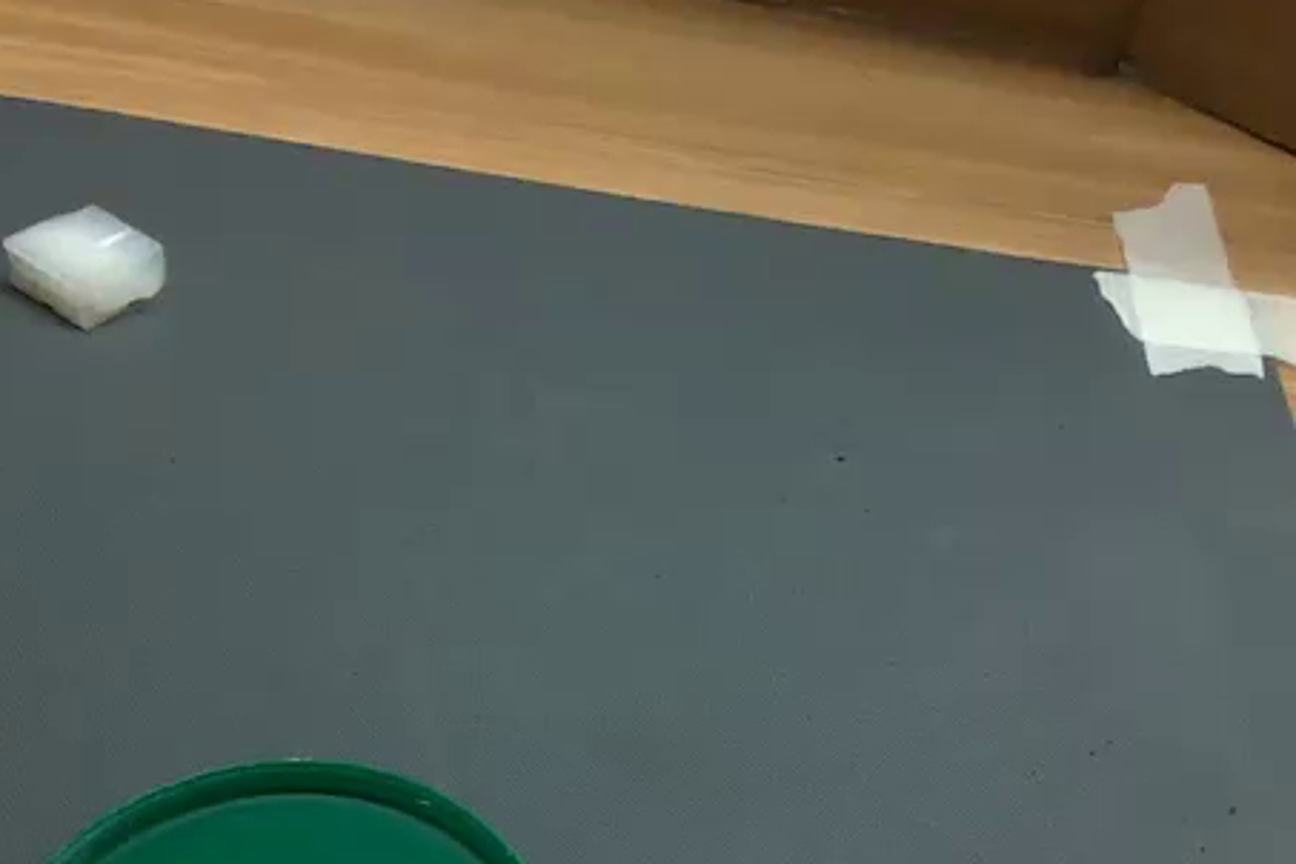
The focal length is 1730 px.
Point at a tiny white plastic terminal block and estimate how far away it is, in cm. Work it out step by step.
Pixel: (84, 261)
Opposite edges: (28, 294), (146, 235)
Span in the image = sqrt((146 - 28)^2 + (294 - 235)^2) = 132 px
Real span: about 2.9 cm
Distance = focal length * real span / span in the image = 1730 * 2.9 / 132 = 38.0 cm
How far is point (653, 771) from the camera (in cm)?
30.9
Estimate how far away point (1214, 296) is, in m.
0.460
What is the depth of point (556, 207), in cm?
44.8
